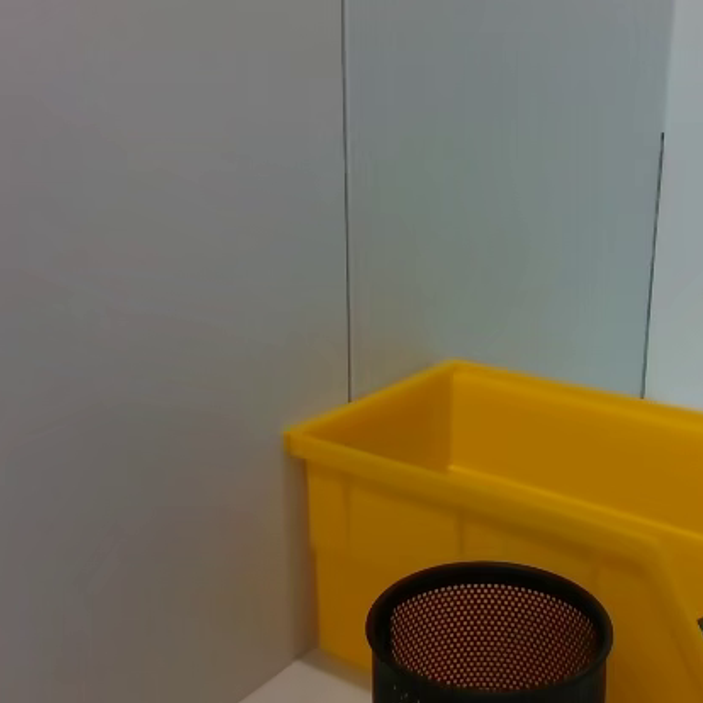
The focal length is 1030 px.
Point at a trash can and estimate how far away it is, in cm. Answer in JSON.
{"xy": [489, 651], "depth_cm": 37.5}
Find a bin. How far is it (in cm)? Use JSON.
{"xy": [678, 511], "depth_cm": 50.9}
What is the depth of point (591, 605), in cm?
35.7
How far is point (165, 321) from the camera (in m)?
0.393
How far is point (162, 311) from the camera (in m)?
0.390
